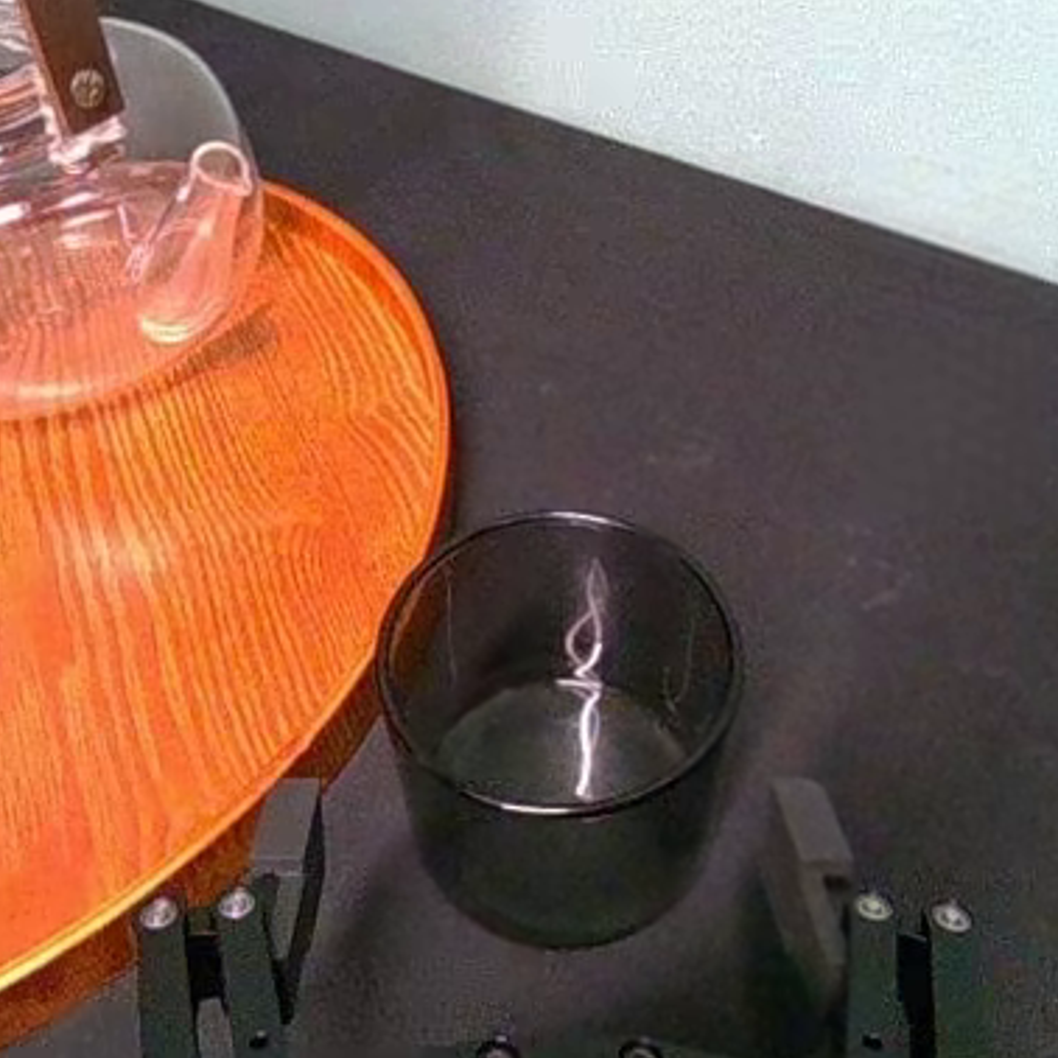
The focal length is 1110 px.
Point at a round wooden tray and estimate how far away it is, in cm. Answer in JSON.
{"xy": [93, 619], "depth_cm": 27.8}
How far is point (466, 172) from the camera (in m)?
0.42
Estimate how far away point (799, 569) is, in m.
0.28
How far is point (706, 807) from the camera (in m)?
0.20
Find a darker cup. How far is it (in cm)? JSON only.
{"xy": [561, 647], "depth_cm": 25.1}
